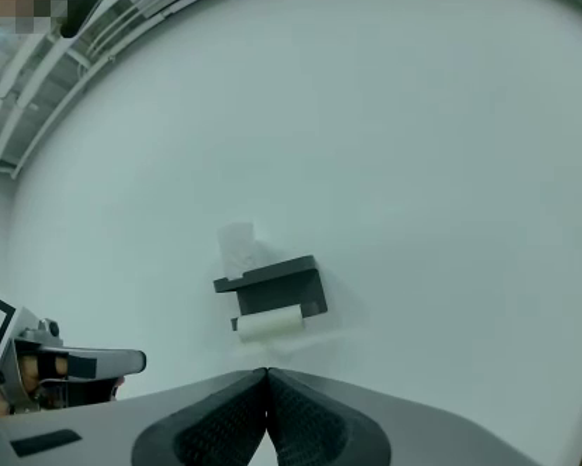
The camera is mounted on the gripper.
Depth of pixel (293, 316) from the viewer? 11.4 in.
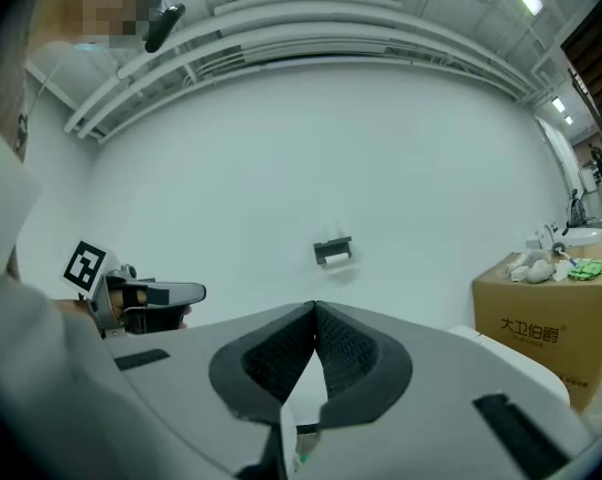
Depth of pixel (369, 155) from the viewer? 33.3 in.
